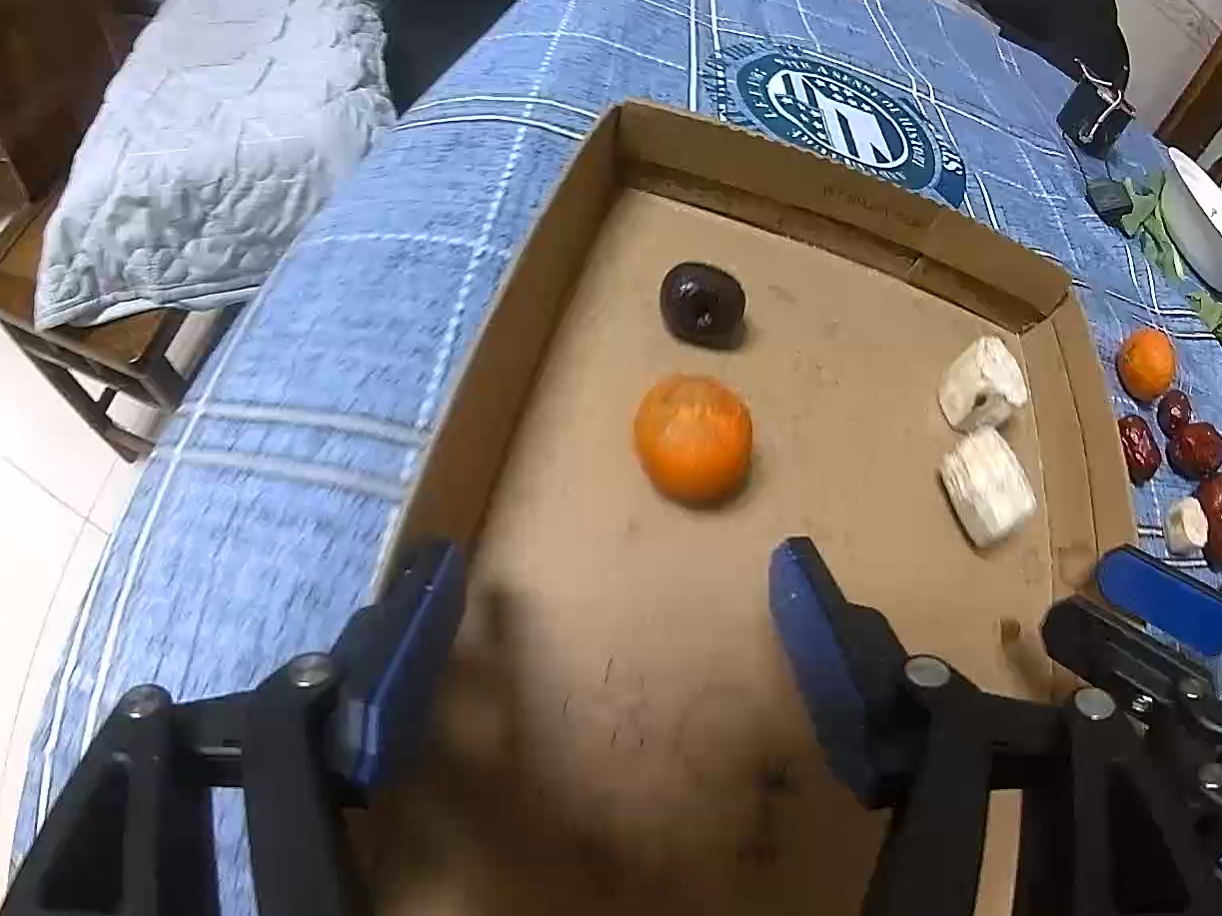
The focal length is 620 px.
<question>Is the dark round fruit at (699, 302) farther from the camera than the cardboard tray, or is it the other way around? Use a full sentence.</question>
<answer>Seen from the camera, of the dark round fruit at (699, 302) and the cardboard tray the further one is the dark round fruit.</answer>
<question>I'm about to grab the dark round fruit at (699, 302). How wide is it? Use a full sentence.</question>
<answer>The physical width of the dark round fruit at (699, 302) comes out to 26 mm.</answer>
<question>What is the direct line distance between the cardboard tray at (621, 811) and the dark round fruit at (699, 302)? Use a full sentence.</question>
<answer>In the real scene, the cardboard tray at (621, 811) and the dark round fruit at (699, 302) are separated by 135 mm, point to point.</answer>
